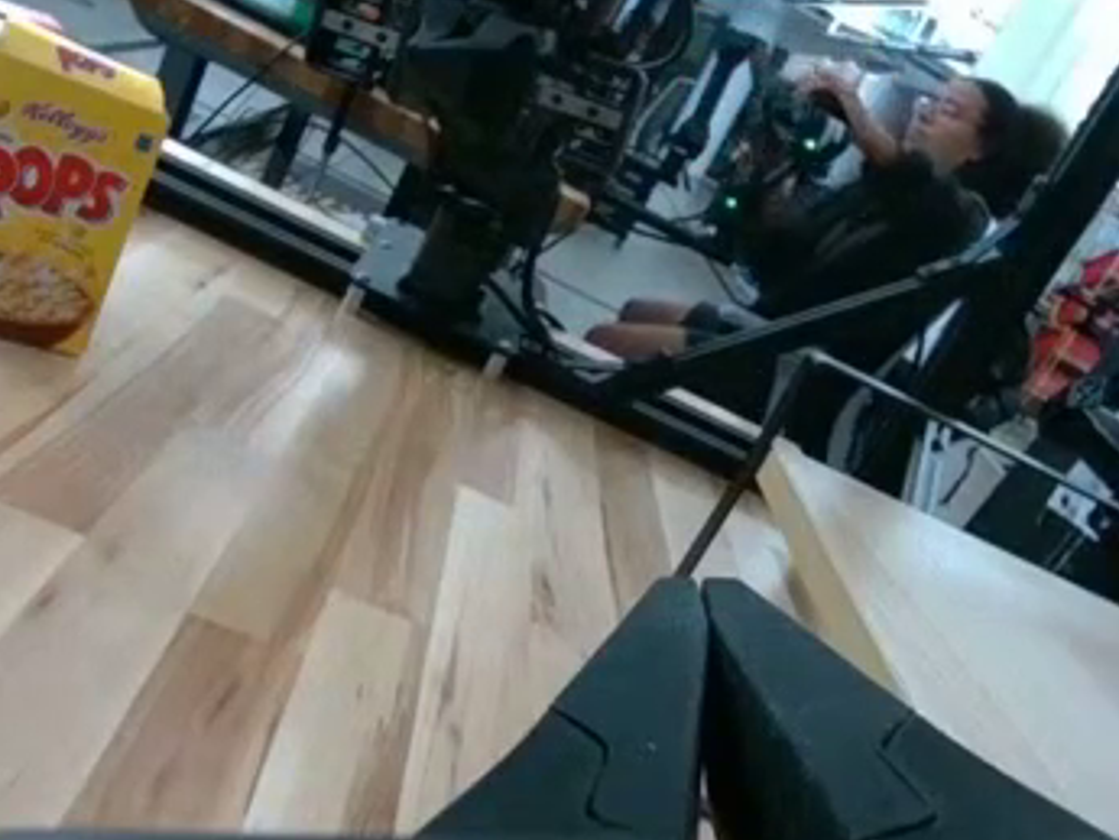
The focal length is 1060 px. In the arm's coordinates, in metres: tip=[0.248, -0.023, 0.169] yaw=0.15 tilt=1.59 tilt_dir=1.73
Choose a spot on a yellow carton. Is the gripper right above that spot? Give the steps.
Yellow carton: at (56, 128)
Spot straight below the gripper: below the image
Error right in the image ≈ -0.235 m
Error up in the image ≈ 0.355 m
Image right, in the arm's axes = (cos(yaw), sin(yaw)) = (cos(0.15), sin(0.15)) = (0.989, 0.149)
Image up, in the arm's axes = (-sin(yaw), cos(yaw)) = (-0.149, 0.989)
Move = error right · image right + error up · image up = -0.235 · (0.989, 0.149) + 0.355 · (-0.149, 0.989) = (-0.285, 0.316) m
New position = tip + move = (0.248, -0.023) + (-0.285, 0.316) = (-0.037, 0.293) m
Distance to move = √((-0.285)² + 0.316²) = 0.426 m
Lined up (within 0.02 m)? 0.426 ≥ 0.02, so no
